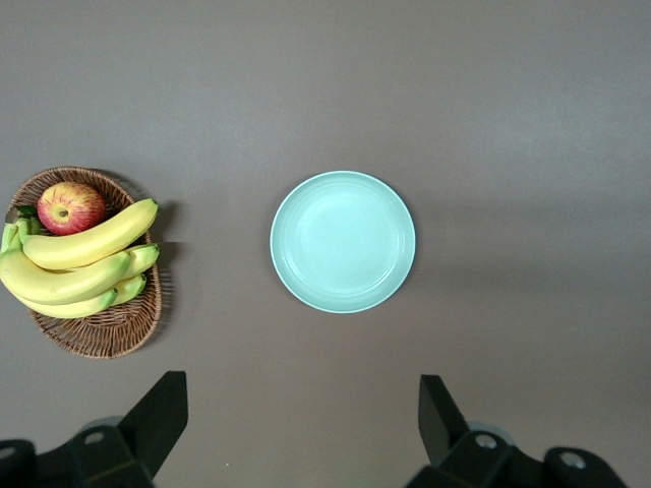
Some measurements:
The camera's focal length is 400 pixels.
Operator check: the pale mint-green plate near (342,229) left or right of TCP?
right
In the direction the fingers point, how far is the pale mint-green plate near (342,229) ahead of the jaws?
40.0 cm
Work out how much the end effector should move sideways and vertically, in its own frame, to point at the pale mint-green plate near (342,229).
right by 2.9 cm and up by 5.4 cm
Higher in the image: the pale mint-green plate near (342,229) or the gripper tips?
the pale mint-green plate near (342,229)
